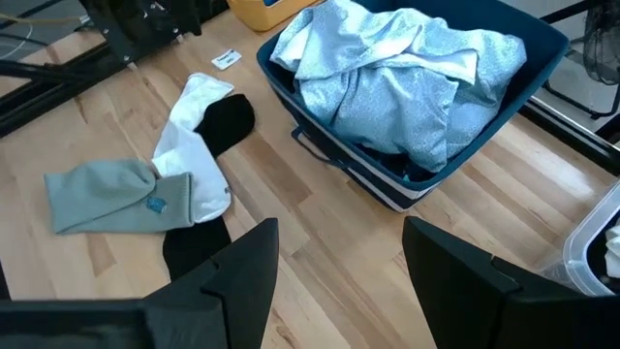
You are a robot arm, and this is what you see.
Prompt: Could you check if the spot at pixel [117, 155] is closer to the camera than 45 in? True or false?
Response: True.

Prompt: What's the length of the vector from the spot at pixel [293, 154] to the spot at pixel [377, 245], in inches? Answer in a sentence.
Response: Measured point to point, the spot at pixel [293, 154] and the spot at pixel [377, 245] are 7.3 in apart.

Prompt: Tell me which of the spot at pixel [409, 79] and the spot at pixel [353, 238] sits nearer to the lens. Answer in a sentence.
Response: In the depth comparison of the spot at pixel [409, 79] and the spot at pixel [353, 238], the closer one is the spot at pixel [409, 79].

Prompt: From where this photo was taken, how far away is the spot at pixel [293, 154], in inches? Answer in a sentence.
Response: The picture puts the spot at pixel [293, 154] at a depth of 19.0 in.

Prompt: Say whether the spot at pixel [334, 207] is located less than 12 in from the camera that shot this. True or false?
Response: False.

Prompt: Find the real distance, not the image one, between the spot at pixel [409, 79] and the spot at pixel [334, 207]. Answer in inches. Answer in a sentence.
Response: The direct distance between the spot at pixel [409, 79] and the spot at pixel [334, 207] works out to 7.6 in.

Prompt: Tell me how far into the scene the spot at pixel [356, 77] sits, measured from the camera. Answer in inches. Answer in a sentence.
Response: The distance from the camera to the spot at pixel [356, 77] is 14.8 in.

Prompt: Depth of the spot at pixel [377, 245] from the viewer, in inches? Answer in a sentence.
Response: The spot at pixel [377, 245] lies at roughly 16.0 in from the camera.

